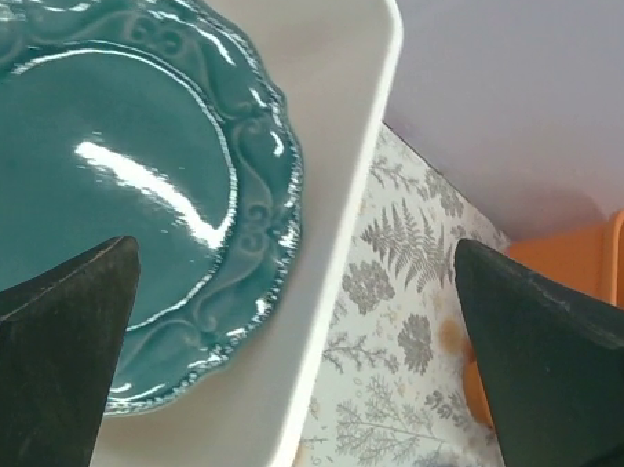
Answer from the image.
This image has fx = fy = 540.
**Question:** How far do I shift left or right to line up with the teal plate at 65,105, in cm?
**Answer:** My estimate is 10.5 centimetres left.

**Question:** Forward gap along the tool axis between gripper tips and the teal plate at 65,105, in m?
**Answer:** 0.100 metres ahead.

